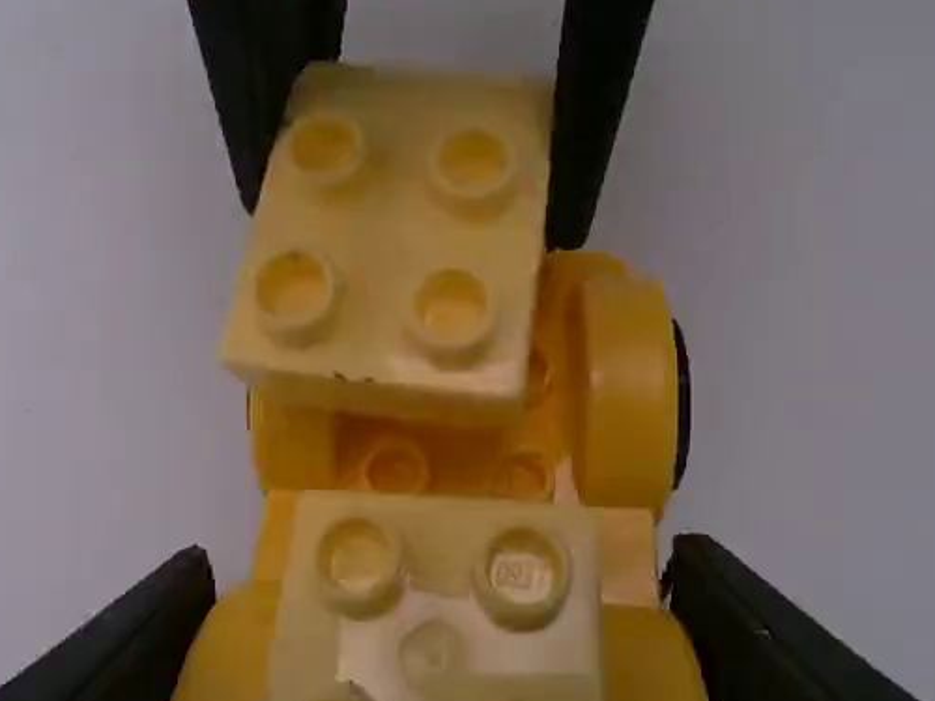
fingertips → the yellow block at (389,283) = 0.043 m
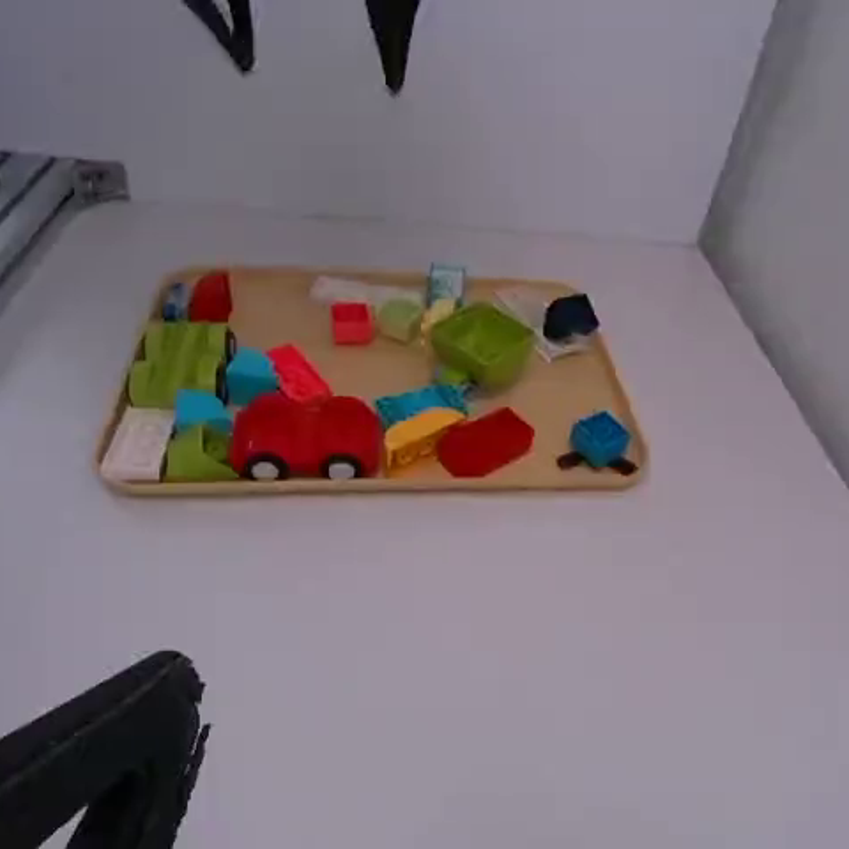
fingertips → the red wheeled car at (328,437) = 0.385 m
